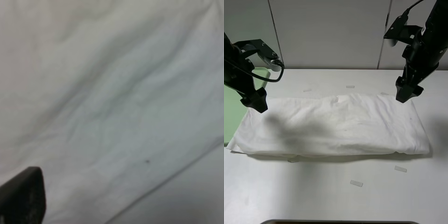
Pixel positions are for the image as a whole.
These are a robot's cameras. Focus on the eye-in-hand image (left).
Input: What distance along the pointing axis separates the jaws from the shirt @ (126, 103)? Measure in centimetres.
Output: 14.6 centimetres
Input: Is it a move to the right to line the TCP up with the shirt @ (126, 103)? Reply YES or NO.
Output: NO
